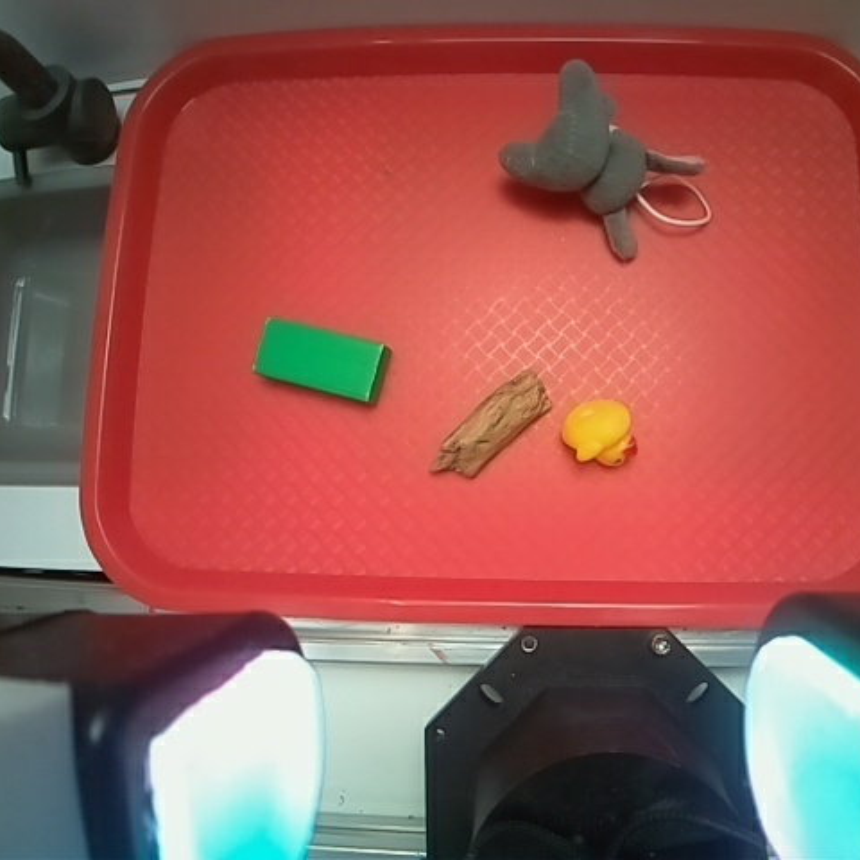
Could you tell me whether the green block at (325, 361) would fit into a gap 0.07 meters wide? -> Yes.
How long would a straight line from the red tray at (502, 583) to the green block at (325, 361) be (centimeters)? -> Straight line: 14.0 centimeters.
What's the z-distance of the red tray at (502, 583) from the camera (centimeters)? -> Close to 29.0 centimeters.
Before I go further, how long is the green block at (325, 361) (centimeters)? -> It's about 6.6 centimeters long.
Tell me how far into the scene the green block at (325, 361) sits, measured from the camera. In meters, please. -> 0.291 meters or so.
